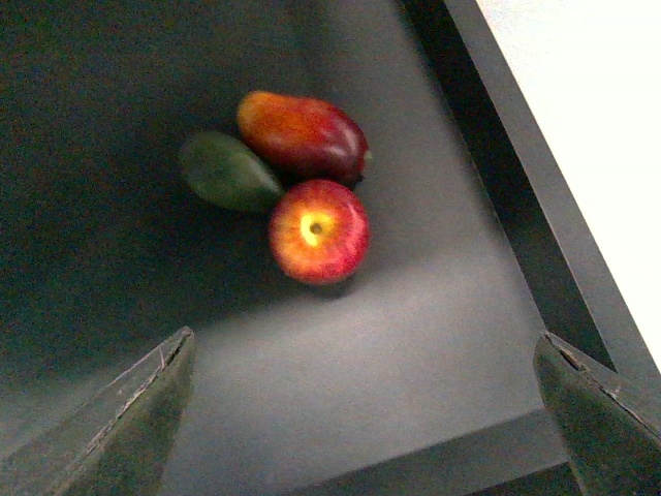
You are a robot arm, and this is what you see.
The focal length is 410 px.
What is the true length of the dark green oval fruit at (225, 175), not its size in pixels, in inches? 3.3
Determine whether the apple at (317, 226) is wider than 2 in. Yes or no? Yes.
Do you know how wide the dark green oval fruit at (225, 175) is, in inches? 2.1
